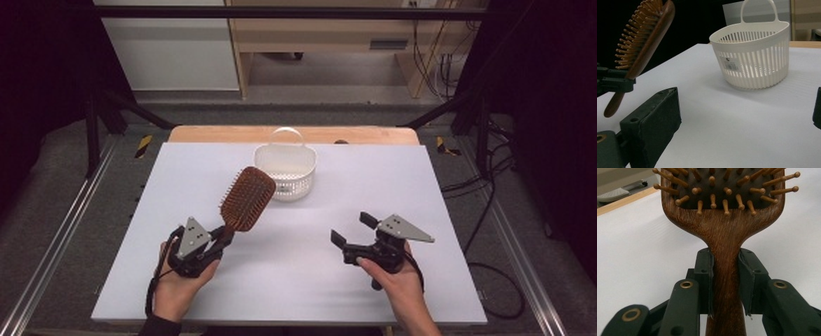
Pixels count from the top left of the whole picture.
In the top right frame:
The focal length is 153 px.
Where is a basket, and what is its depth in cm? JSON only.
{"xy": [752, 55], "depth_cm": 25.0}
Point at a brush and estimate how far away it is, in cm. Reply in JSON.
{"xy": [640, 42], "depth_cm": 21.5}
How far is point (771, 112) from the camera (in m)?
0.24
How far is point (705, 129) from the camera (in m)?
0.24
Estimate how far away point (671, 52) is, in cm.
146.6
